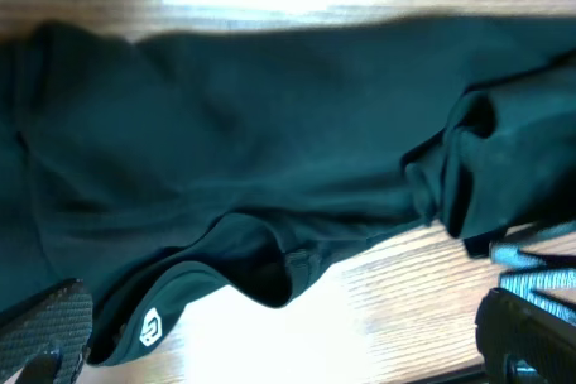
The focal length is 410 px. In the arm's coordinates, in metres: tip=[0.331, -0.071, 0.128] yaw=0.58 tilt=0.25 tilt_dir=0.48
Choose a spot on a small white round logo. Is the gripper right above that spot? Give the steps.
Small white round logo: pixel (149, 332)
Going straight down, the gripper lands at: (227, 124)
Offset right in the image ≈ -0.051 m
Offset up in the image ≈ -0.124 m
Image right, in the arm's axes = (cos(yaw), sin(yaw)) = (cos(0.58), sin(0.58)) = (0.836, 0.548)
Image up, in the arm's axes = (-sin(yaw), cos(yaw)) = (-0.548, 0.836)
Move = offset right × image right + offset up × image up = -0.051 × (0.836, 0.548) + (-0.124) × (-0.548, 0.836) = (0.025, -0.132) m
New position = tip + move = (0.331, -0.071) + (0.025, -0.132) = (0.356, -0.203) m
Distance to move = √(0.025² + (-0.132)²) = 0.134 m
Lined up (within 0.02 m)? 0.134 ≥ 0.02, so no
